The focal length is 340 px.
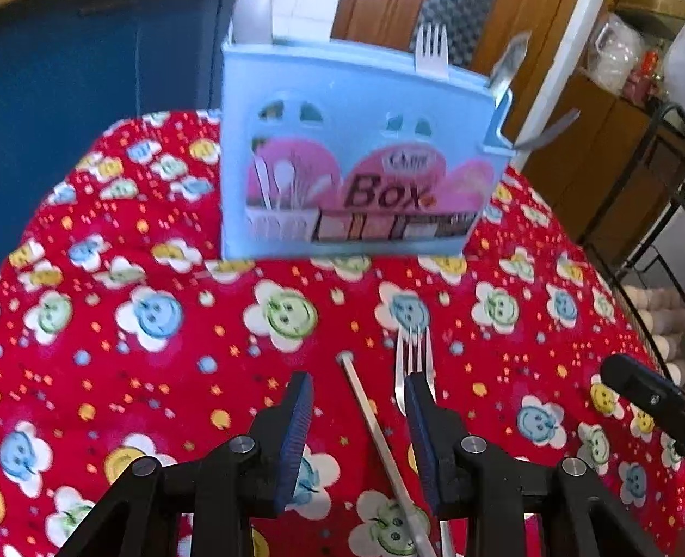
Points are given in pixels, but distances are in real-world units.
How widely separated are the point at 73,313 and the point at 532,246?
0.383 m

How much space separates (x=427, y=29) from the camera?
0.562 feet

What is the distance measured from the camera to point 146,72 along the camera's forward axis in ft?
1.832

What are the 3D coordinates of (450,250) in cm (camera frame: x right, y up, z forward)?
(8.5, 2.2, 25.6)

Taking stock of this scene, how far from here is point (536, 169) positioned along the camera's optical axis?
3.604 feet

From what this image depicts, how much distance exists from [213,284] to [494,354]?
6.97 inches

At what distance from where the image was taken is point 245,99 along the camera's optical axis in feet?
0.451

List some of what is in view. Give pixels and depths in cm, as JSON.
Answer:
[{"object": "chopstick", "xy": [368, 421], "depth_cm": 14.8}, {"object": "blue utensil box", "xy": [358, 165], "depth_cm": 16.9}, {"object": "red flowered tablecloth", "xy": [96, 356], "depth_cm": 14.1}]

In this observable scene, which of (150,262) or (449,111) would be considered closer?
(449,111)

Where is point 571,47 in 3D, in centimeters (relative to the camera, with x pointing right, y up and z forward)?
(89.3, 94.9, 87.1)

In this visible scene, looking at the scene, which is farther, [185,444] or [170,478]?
[185,444]

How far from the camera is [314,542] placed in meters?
0.109

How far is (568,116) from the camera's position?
0.549ft

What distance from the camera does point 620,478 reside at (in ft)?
0.447

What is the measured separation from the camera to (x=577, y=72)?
84.3 cm

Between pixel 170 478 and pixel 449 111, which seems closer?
pixel 170 478

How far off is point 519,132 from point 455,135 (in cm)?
136.6

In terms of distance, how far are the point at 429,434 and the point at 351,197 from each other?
139 mm
